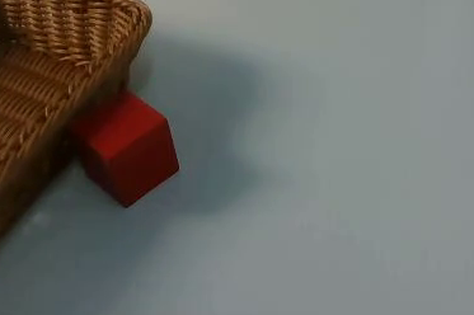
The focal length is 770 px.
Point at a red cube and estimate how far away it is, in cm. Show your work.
Position in the image: (123, 135)
Edge pixels: (99, 105), (153, 187)
Apparent size = √((153 − 99)² + (187 − 105)²) = 98 px
Actual size ≈ 6.5 cm
Depth = focal length × actual size ÷ apparent size = 770 × 6.5 ÷ 98 = 51.1 cm
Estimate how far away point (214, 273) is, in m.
0.48
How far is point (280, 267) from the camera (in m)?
0.47
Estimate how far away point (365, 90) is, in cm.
57.3
